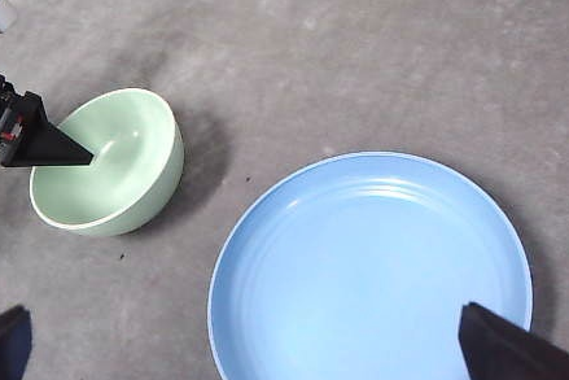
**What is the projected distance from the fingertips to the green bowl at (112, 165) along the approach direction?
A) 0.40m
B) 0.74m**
A)

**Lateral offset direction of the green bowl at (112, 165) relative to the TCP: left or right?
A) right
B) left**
B)

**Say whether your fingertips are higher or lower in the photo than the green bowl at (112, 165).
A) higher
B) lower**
B)

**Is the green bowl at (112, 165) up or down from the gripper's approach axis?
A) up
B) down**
B)

